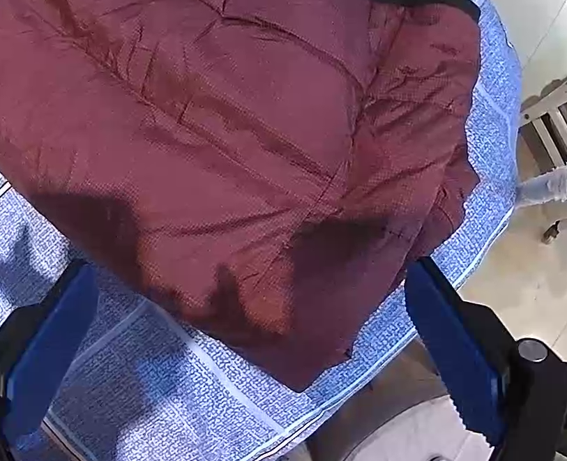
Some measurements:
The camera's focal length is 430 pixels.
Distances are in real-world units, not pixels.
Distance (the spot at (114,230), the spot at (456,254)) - 10.5 in
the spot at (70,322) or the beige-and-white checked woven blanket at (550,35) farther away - not in view
